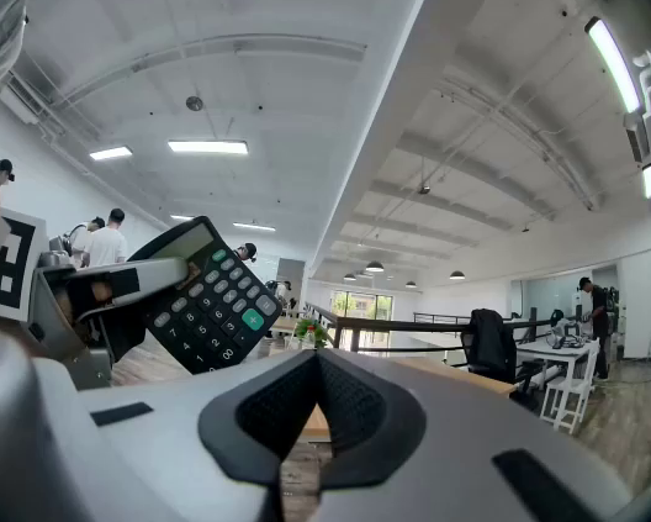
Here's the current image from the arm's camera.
Pick the nearer of the spot at column 227, row 157 and the calculator @ column 207, row 295.
Answer:
the calculator @ column 207, row 295
distance from camera to the spot at column 349, row 198, in meters?
Answer:
1.85 meters
The spot at column 231, row 330 or the spot at column 253, row 175: which one is farther away from the camera?
Answer:
the spot at column 253, row 175
Find the depth of the spot at column 421, row 263. (in meters)
Answer:
7.93 meters
From the camera's viewpoint, is the spot at column 211, row 103 closer in than the spot at column 249, row 237?
Answer:
yes
how far apart the spot at column 421, row 263 and the calculator @ column 207, row 295
(in meters)
Answer:
8.91 meters
